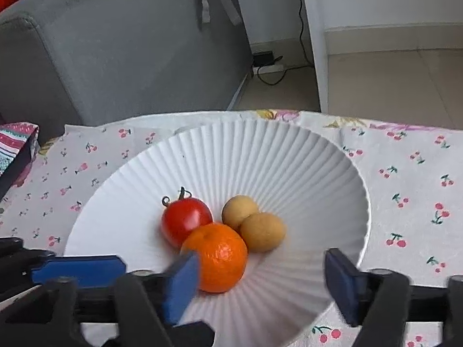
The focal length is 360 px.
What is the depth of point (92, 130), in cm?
43.4
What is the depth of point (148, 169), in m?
0.298
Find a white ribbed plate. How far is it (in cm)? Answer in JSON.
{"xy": [295, 173], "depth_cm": 26.7}
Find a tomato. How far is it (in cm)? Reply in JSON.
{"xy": [187, 214], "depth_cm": 24.9}
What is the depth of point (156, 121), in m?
0.424
